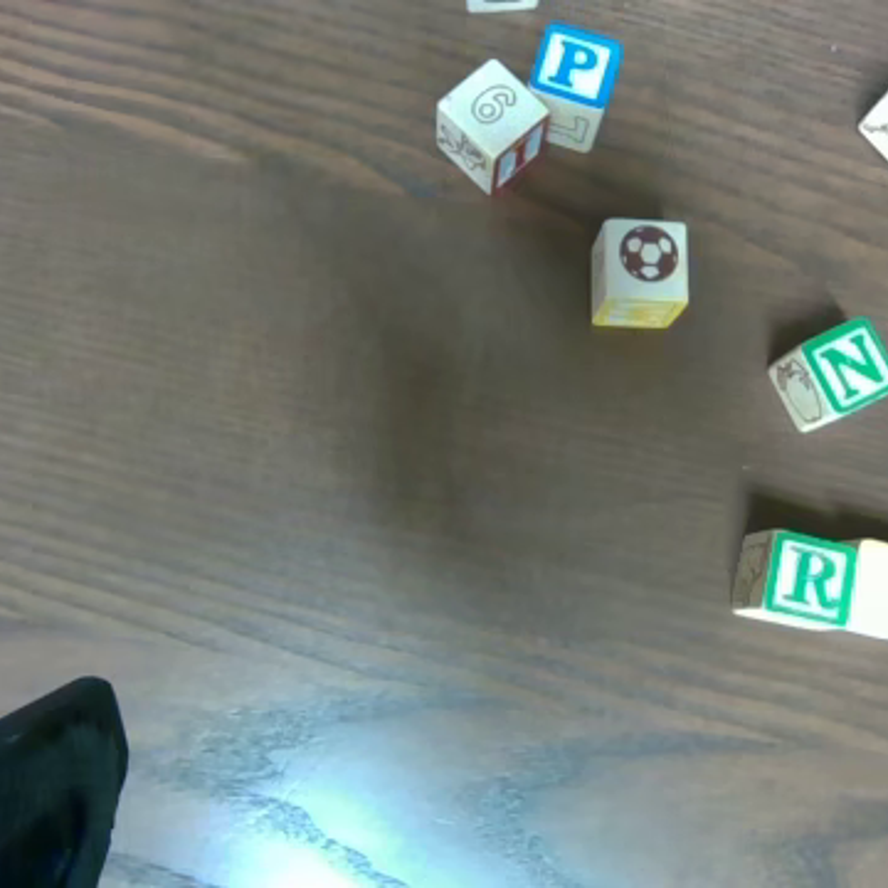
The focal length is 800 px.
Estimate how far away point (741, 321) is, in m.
0.315
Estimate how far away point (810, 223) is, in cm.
32.5
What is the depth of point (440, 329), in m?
0.304
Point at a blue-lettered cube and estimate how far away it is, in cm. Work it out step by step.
Pixel: (580, 57)
Edges: (531, 75), (608, 99)
Size in pixels = √((608 − 531)² + (99 − 75)²) = 81 px
Physical size ≈ 3.0 cm
Depth = focal length × physical size / size in pixels = 800 × 3.0 / 81 = 29.6 cm
